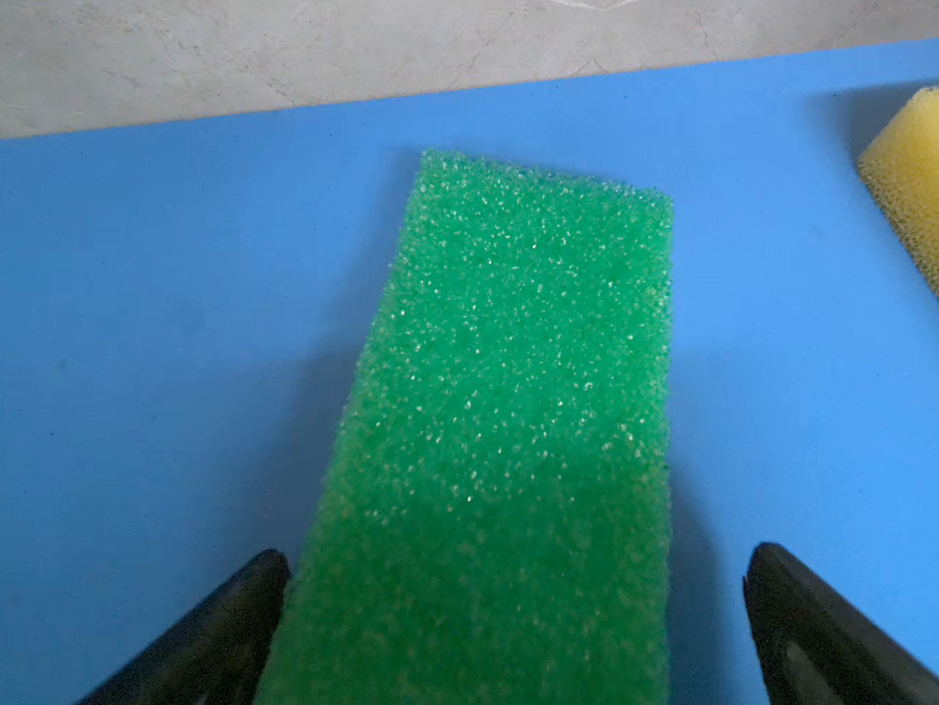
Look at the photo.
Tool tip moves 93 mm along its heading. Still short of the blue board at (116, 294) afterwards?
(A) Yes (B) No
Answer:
B
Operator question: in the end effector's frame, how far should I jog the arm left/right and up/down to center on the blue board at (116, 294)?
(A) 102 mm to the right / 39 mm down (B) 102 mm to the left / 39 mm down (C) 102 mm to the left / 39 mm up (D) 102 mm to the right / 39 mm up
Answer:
C
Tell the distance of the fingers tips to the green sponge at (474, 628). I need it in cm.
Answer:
1.9 cm
